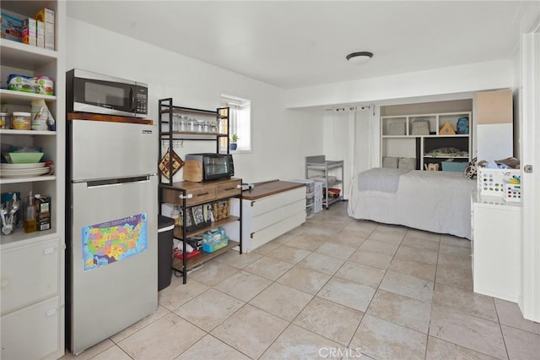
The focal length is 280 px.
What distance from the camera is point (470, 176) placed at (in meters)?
4.07

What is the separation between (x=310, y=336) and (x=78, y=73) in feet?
7.69

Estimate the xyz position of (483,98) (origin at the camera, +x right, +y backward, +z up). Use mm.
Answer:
(2585, -3441, 984)

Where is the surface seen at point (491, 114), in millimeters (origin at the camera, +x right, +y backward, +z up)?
(2646, -3402, 781)

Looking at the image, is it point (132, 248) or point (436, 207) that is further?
point (436, 207)

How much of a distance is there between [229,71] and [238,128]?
2.77 ft

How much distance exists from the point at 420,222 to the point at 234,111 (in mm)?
3249

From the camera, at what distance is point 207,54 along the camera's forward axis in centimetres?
327

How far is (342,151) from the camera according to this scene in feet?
21.2

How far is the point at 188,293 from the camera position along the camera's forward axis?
2.52 meters

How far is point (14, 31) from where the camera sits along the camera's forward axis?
1.72 meters

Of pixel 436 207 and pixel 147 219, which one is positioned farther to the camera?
pixel 436 207

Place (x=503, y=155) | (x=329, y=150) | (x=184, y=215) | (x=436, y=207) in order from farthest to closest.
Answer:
(x=329, y=150), (x=436, y=207), (x=503, y=155), (x=184, y=215)

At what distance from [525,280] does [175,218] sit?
3012mm

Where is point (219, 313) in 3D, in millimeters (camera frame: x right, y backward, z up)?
(-393, -2227, -1039)

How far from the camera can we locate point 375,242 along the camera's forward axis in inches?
150

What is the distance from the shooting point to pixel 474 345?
6.06ft

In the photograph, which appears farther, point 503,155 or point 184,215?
point 503,155

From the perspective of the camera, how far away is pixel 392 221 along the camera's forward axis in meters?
4.53

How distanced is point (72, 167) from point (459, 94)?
15.2ft

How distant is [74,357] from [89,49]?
2376mm

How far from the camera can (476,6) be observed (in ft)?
7.33

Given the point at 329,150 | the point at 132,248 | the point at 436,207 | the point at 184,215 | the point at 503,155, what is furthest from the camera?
the point at 329,150
